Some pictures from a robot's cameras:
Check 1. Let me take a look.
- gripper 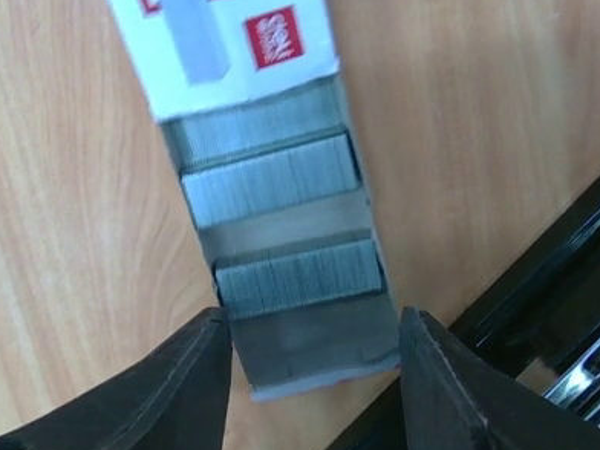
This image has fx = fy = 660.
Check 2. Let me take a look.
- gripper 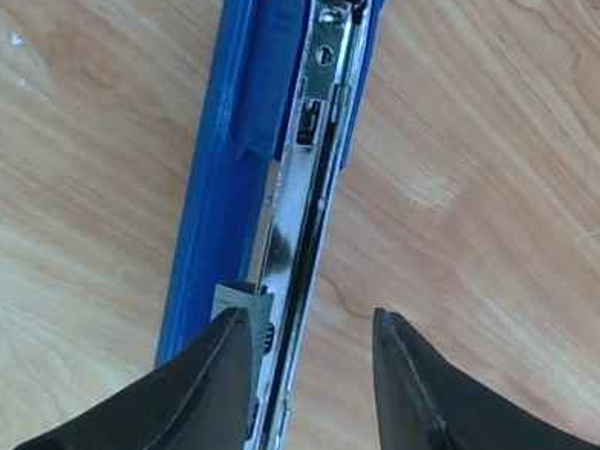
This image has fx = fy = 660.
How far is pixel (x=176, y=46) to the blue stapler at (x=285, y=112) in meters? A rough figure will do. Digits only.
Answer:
0.03
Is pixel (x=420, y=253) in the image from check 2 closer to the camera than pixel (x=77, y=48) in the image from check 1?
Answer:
no
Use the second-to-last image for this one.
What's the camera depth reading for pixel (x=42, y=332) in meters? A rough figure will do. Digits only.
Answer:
0.16
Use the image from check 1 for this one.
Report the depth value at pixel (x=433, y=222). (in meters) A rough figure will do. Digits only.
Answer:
0.15
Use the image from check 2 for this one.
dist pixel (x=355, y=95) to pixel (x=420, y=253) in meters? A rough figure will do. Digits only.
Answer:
0.08
